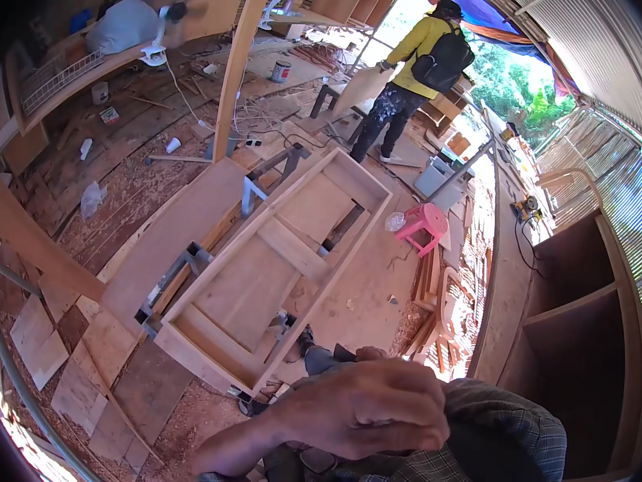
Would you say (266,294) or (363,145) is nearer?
(266,294)

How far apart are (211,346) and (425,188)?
81.81 inches

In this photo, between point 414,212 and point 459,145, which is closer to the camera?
point 414,212

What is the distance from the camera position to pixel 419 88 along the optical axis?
1.311 metres

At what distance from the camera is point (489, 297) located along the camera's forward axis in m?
0.604

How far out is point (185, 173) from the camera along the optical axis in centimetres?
139.9

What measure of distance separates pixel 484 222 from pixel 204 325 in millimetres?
2871

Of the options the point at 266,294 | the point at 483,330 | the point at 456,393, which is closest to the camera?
the point at 456,393

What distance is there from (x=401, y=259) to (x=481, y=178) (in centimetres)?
263.7

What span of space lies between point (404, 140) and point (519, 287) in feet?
7.490

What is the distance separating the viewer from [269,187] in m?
1.483

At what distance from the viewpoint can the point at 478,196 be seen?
263.6 centimetres

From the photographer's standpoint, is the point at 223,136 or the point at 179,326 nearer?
the point at 179,326

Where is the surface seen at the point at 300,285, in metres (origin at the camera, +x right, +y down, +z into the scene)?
(-0.111, 0.240, 1.323)

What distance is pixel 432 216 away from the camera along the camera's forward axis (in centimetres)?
157.8

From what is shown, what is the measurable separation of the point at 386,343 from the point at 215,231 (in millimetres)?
1162

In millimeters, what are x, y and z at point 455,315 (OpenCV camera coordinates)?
(1017, 566, 1604)

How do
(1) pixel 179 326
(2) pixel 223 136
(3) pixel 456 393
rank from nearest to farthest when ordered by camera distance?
(3) pixel 456 393
(1) pixel 179 326
(2) pixel 223 136

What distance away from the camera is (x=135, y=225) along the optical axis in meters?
1.138

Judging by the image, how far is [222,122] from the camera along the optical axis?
3.553ft

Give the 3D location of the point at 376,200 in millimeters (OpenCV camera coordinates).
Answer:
(280, -208, 1225)

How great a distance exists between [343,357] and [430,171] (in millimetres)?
1854

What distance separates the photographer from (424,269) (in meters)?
1.689
